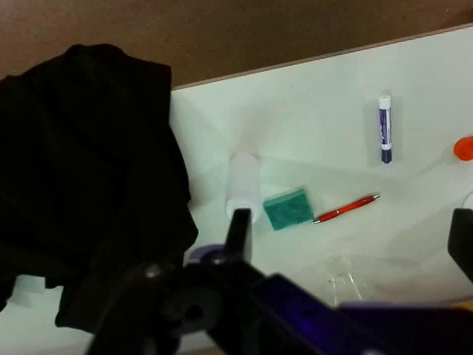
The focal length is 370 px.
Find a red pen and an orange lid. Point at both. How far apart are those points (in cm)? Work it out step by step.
Red pen: pixel (345, 209), depth ≈ 69.7 cm
Orange lid: pixel (467, 149), depth ≈ 64.1 cm
Difference in the image plane ≈ 22.9 cm
Depth difference = 69.7 - 64.1 = 5.6 cm
Distance = √(difference in the image plane² + depth difference²) = √(22.9² + 5.6²) = 23.6 cm
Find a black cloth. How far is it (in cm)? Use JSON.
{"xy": [72, 186], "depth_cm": 58.1}
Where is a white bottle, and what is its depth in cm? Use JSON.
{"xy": [243, 181], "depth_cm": 56.1}
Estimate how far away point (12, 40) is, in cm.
120.3
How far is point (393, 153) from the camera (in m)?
0.659
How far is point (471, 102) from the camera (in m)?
0.623
